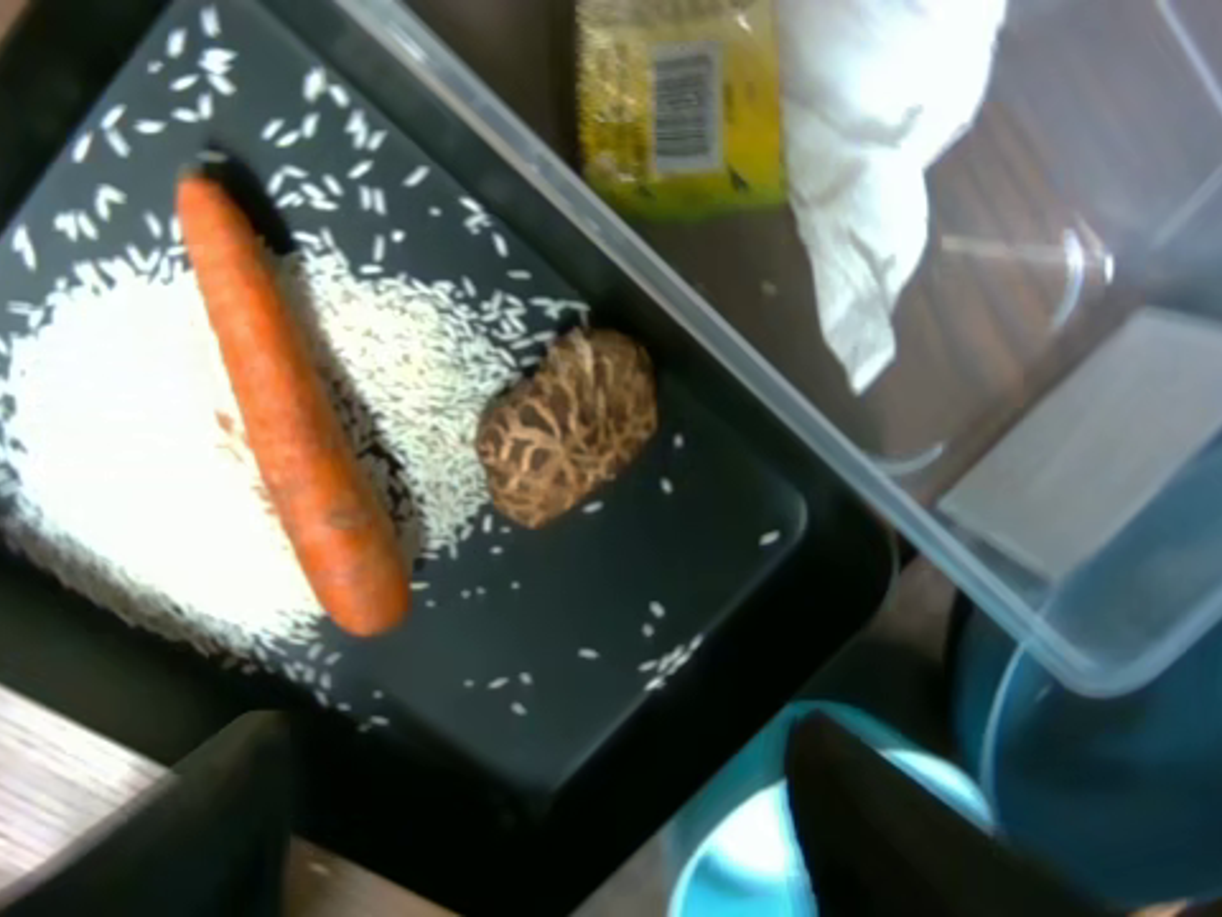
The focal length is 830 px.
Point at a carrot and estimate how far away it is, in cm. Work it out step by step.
Pixel: (334, 513)
Edge pixels: (179, 190), (386, 628)
Span in the image = √((386 - 179)² + (628 - 190)²) = 484 px
Real span ≈ 13.1 cm
Distance = focal length · real span / span in the image = 830 · 13.1 / 484 = 22.5 cm
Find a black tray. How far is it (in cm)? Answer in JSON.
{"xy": [492, 816], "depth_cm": 30.8}
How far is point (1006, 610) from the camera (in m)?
0.200
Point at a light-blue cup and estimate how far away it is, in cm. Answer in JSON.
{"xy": [742, 880], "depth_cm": 33.9}
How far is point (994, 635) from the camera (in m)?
0.279
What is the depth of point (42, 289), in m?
0.222
